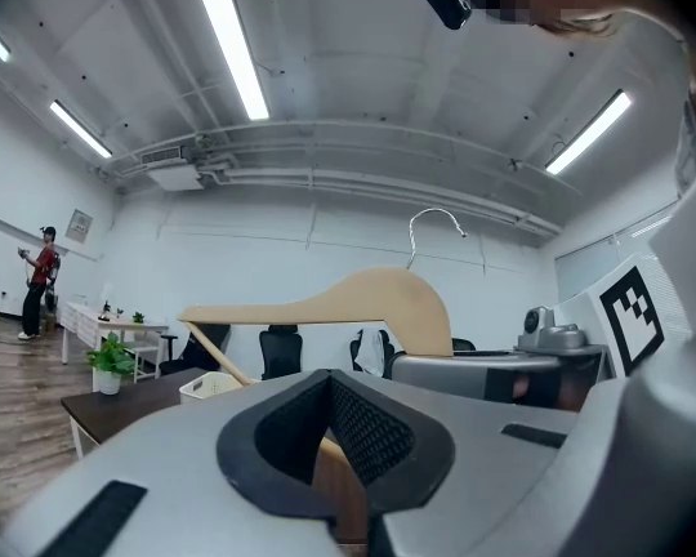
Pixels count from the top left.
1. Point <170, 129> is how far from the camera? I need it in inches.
Around 67.2 in
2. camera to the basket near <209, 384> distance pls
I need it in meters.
Around 0.578 m
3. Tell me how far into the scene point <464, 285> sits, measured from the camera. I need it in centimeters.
Around 242.1 cm
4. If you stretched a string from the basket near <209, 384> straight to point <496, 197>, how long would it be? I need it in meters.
Around 3.889 m
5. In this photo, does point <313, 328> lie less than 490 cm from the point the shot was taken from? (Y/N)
Y
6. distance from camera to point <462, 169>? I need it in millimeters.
Around 2416 mm
